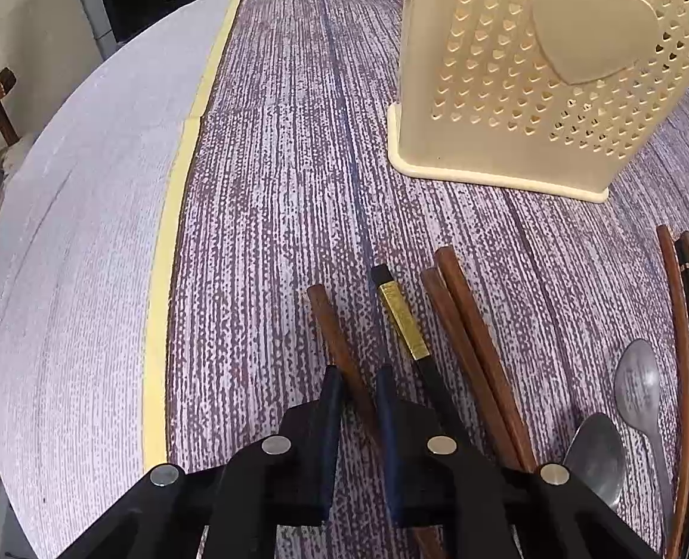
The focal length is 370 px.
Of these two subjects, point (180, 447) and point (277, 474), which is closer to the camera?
point (277, 474)

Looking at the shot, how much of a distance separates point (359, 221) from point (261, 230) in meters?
0.04

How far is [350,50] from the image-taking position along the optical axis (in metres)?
0.23

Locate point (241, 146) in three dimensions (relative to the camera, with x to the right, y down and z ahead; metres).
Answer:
(-0.056, -0.072, 0.185)

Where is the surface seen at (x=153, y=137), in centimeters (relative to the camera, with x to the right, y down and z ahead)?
(-11.9, -8.7, 19.2)

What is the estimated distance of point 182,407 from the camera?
0.12 m

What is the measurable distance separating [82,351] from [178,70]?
218 millimetres

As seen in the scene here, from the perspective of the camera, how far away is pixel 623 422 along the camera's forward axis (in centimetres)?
11.6

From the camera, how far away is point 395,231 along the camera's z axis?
159mm

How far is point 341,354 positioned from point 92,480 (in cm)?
11.8

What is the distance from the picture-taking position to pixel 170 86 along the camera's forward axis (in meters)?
0.22

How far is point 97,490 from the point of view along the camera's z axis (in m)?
0.10

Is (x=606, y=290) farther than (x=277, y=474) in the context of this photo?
Yes

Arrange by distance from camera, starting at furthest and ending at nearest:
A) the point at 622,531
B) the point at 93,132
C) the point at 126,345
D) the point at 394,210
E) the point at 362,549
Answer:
the point at 93,132 → the point at 394,210 → the point at 126,345 → the point at 362,549 → the point at 622,531

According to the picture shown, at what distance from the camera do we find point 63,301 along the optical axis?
14.2cm

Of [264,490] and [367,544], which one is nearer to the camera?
[264,490]

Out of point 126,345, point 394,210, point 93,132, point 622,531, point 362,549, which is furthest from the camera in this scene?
point 93,132

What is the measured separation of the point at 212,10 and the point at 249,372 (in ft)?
1.21

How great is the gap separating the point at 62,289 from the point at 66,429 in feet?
0.23

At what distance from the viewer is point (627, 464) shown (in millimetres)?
107

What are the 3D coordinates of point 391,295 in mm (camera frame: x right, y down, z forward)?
(18, 6, 138)

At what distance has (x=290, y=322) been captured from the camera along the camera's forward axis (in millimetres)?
140

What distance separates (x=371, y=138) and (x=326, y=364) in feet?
0.40
